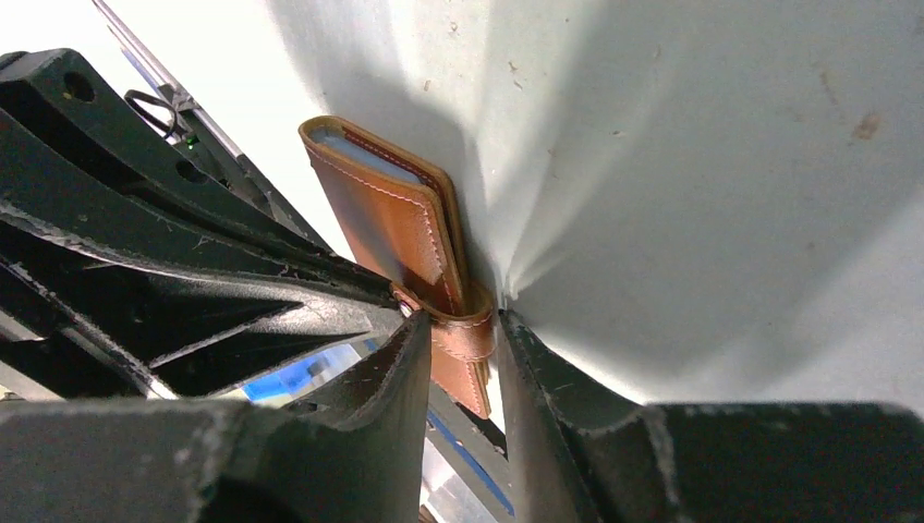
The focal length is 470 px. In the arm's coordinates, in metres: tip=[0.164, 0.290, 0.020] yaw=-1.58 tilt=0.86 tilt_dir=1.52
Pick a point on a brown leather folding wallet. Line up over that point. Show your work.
Brown leather folding wallet: pixel (389, 191)
Where the gripper would land: (464, 317)
Gap right in the picture ≈ -0.026 m
Gap up in the picture ≈ 0.038 m
Picture right, in the arm's axes = (cos(yaw), sin(yaw)) = (cos(-1.58), sin(-1.58)) = (-0.009, -1.000)
Picture up, in the arm's axes = (-sin(yaw), cos(yaw)) = (1.000, -0.009)
Move = gap right × picture right + gap up × picture up = -0.026 × (-0.009, -1.000) + 0.038 × (1.000, -0.009) = (0.038, 0.026) m
Goal = tip + move = (0.164, 0.290) + (0.038, 0.026) = (0.202, 0.316) m
Length of the move = √(0.038² + 0.026²) = 0.046 m
Lined up to begin with (within 0.02 m)? 0.046 ≥ 0.02, so no
